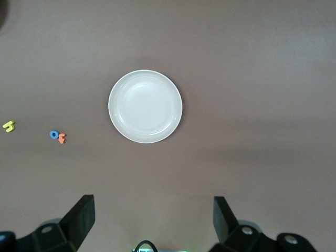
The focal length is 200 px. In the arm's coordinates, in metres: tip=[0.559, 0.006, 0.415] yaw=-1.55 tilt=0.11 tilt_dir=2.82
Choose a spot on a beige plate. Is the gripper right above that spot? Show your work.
Beige plate: pixel (145, 106)
Spot straight below the gripper: (169, 115)
Offset right in the image ≈ -0.065 m
Offset up in the image ≈ 0.026 m
Image right, in the arm's axes = (cos(yaw), sin(yaw)) = (cos(-1.55), sin(-1.55)) = (0.021, -1.000)
Image up, in the arm's axes = (-sin(yaw), cos(yaw)) = (1.000, 0.021)
Move = offset right * image right + offset up * image up = -0.065 * (0.021, -1.000) + 0.026 * (1.000, 0.021) = (0.025, 0.066) m
New position = tip + move = (0.559, 0.006) + (0.025, 0.066) = (0.584, 0.072) m
Length of the move = sqrt(0.025^2 + 0.066^2) = 0.071 m
Lined up (within 0.02 m)? 0.071 >= 0.02, so no
